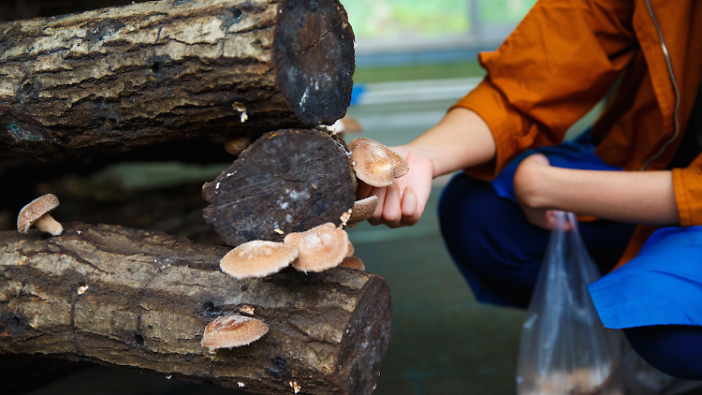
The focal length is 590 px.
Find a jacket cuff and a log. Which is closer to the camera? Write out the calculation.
Jacket cuff: at (497, 126), depth ≈ 75.7 cm
Log: at (281, 187), depth ≈ 54.5 cm
Depths: 54.5 < 75.7
Answer: log
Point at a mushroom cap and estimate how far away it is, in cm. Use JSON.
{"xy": [257, 259], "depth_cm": 50.3}
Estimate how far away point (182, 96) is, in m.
0.537
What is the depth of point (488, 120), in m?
0.756
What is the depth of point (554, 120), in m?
0.786
